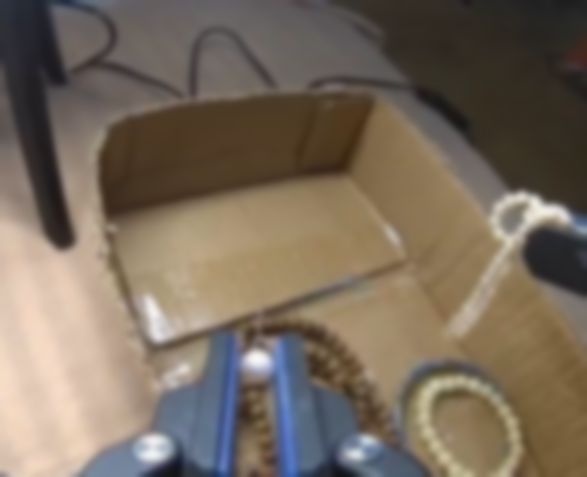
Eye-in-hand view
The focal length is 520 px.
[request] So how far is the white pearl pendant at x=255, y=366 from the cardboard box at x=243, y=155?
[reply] 17.6 cm.
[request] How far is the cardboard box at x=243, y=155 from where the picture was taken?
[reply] 27.9 cm.
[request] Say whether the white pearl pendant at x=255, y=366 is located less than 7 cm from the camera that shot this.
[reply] No.
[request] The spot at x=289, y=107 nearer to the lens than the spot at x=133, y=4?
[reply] Yes.
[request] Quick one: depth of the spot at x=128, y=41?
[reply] 35.7 cm.
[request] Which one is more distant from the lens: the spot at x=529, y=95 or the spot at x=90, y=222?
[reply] The spot at x=529, y=95.
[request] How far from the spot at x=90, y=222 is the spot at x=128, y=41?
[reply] 17.1 cm.
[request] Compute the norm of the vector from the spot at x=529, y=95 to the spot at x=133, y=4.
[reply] 117.9 cm.
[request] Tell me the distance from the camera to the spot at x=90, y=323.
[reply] 22.6 cm.
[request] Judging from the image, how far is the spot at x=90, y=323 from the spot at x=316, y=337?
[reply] 10.7 cm.
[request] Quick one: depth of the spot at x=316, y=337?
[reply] 24.5 cm.
